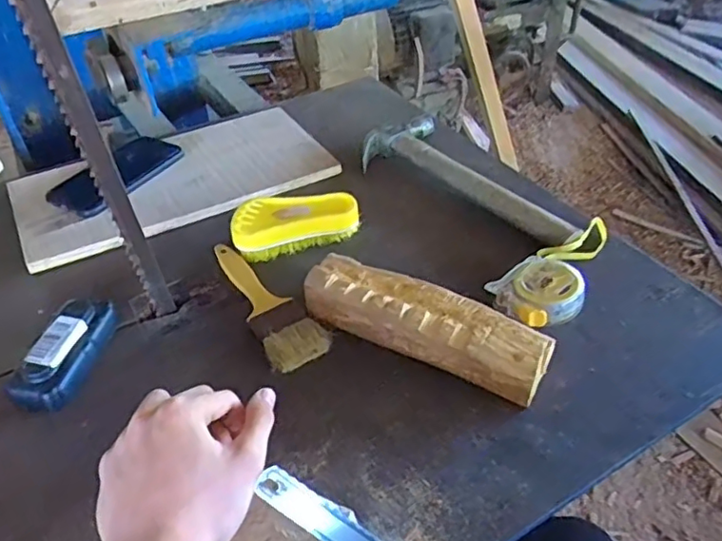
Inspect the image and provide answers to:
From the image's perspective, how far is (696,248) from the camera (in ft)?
5.407

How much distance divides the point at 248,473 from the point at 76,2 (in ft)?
1.033

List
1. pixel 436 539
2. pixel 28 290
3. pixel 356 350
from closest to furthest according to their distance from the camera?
pixel 436 539 < pixel 356 350 < pixel 28 290

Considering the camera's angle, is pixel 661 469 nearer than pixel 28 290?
No

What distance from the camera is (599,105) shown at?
212.9 cm

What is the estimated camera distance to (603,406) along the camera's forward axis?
45.3 centimetres

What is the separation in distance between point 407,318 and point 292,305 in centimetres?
11.6

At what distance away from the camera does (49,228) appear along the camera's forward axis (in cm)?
61.2

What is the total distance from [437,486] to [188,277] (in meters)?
0.308

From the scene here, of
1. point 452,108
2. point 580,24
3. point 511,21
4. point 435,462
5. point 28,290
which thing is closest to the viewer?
point 435,462

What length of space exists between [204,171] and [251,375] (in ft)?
1.019

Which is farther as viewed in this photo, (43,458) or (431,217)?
(431,217)

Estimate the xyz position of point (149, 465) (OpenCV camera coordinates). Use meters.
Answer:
(-0.123, 0.113, 0.345)

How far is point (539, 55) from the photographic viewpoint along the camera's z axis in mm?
2287

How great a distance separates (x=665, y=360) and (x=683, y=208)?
1.432 metres

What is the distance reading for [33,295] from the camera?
0.558m

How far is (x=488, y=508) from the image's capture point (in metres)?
0.396

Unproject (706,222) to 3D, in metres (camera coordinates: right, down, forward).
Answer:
(0.954, -0.131, 1.655)

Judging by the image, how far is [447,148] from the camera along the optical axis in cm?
71.9

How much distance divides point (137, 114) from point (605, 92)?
6.322ft

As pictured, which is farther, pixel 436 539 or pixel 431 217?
pixel 431 217

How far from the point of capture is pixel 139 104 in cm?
81.8

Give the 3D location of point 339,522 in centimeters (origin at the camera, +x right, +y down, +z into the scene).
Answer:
(-1.2, 13.7, 32.5)
